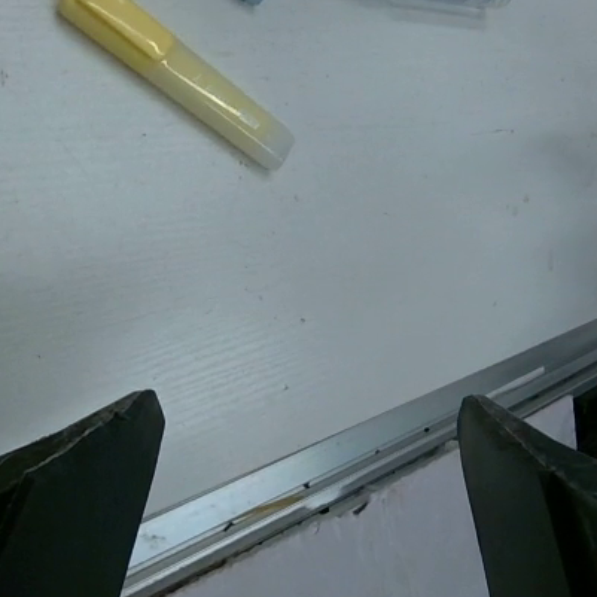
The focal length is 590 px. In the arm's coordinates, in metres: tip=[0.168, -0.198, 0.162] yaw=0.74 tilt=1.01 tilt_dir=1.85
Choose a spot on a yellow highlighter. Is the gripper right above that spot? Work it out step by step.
Yellow highlighter: pixel (93, 5)
Spot straight below the gripper: (130, 368)
Error right in the picture ≈ -0.022 m
Error up in the picture ≈ 0.153 m
Picture right, in the arm's axes = (cos(yaw), sin(yaw)) = (cos(0.74), sin(0.74)) = (0.738, 0.674)
Picture up, in the arm's axes = (-sin(yaw), cos(yaw)) = (-0.674, 0.738)
Move = error right * picture right + error up * picture up = -0.022 * (0.738, 0.674) + 0.153 * (-0.674, 0.738) = (-0.119, 0.098) m
Goal = tip + move = (0.168, -0.198) + (-0.119, 0.098) = (0.049, -0.100) m
Length of the move = sqrt((-0.119)^2 + 0.098^2) = 0.154 m
Lined up (within 0.02 m)? 0.154 >= 0.02, so no
